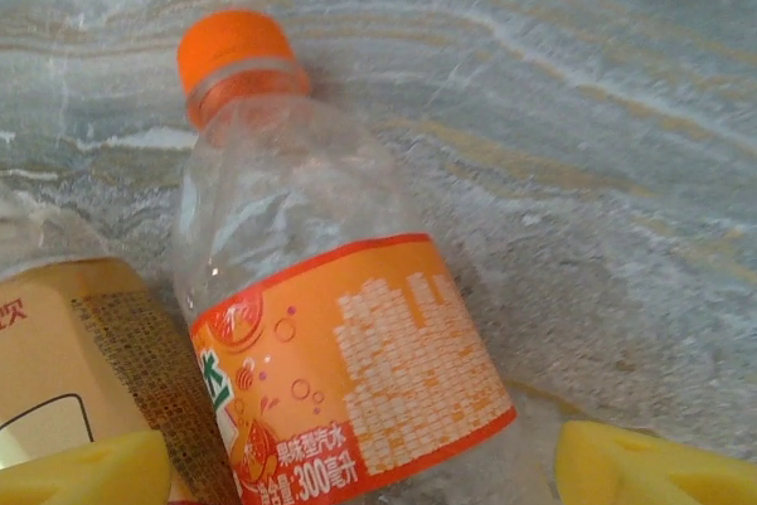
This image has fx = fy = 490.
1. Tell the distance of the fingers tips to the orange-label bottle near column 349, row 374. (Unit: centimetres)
roughly 2.1 centimetres
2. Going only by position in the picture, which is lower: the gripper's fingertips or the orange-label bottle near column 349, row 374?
the gripper's fingertips
